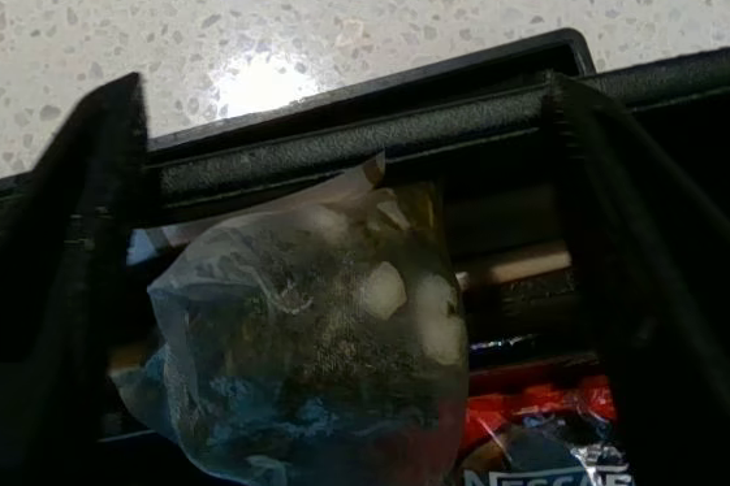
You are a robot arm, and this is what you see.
If someone blew on the red Nescafe packet at (545, 473) from the side facing the middle of the photo, which way would it drift in the image, left or right?
Right.
Sliding the red Nescafe packet at (545, 473) straight sideways out of the frame, which way is the shorter trip, right or left?
Right.
